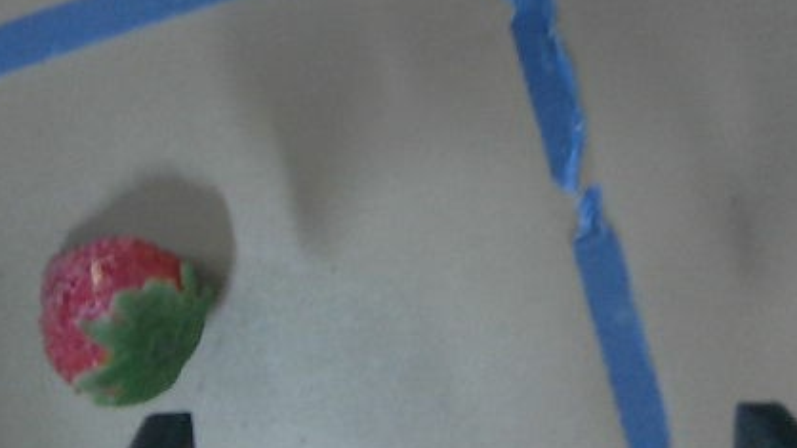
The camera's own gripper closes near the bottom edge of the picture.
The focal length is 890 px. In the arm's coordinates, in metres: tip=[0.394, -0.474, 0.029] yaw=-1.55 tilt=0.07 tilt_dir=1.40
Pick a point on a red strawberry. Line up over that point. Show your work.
Red strawberry: pixel (124, 305)
Where the gripper would land: (459, 367)
Offset right in the image ~ -0.062 m
Offset up in the image ~ 0.022 m
Image right, in the arm's axes = (cos(yaw), sin(yaw)) = (cos(-1.55), sin(-1.55)) = (0.021, -1.000)
Image up, in the arm's axes = (-sin(yaw), cos(yaw)) = (1.000, 0.021)
Move = offset right * image right + offset up * image up = -0.062 * (0.021, -1.000) + 0.022 * (1.000, 0.021) = (0.021, 0.062) m
Target = tip + move = (0.394, -0.474) + (0.021, 0.062) = (0.415, -0.412) m
Distance to move = sqrt(0.021**2 + 0.062**2) = 0.065 m
Already lined up (within 0.02 m)? 0.065 >= 0.02, so no
